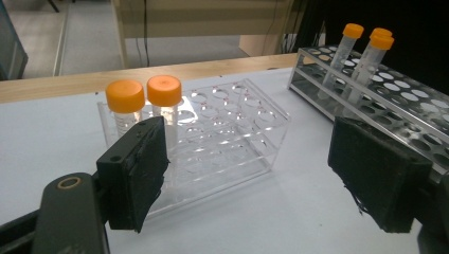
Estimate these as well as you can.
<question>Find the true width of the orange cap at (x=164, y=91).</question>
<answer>Around 2.0 centimeters</answer>
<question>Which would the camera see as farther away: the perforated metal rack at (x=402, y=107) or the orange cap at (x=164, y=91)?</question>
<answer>The perforated metal rack</answer>
